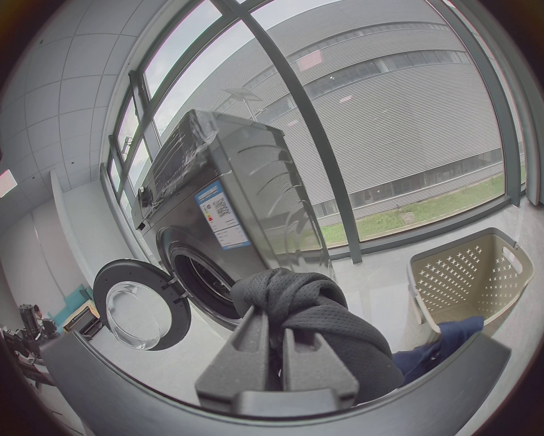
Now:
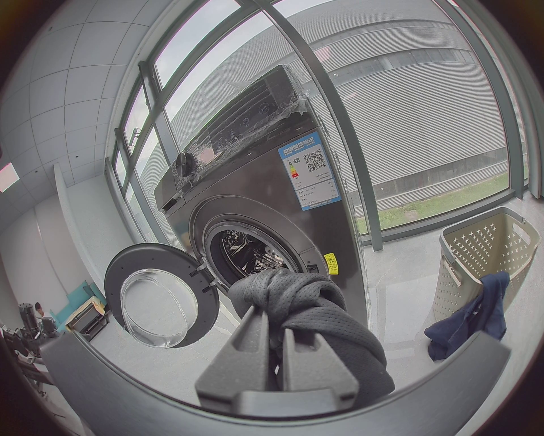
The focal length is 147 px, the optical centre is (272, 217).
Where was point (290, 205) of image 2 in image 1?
[216, 243]
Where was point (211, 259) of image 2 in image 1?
[179, 275]
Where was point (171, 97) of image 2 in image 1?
[159, 108]
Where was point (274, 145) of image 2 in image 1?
[192, 192]
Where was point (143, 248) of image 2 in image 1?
[122, 263]
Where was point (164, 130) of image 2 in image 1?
[152, 140]
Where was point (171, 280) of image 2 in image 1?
[147, 292]
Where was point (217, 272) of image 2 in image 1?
[185, 286]
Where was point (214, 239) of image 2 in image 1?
[177, 260]
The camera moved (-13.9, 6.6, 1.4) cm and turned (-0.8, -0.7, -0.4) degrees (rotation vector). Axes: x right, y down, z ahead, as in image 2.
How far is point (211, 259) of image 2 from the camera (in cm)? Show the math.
Same point in image 1: (179, 275)
Lens distortion: too large to triangulate
Depth: about 46.5 cm
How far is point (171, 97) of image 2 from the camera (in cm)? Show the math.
Same point in image 1: (159, 108)
Lens distortion: too large to triangulate
Depth: about 112.1 cm
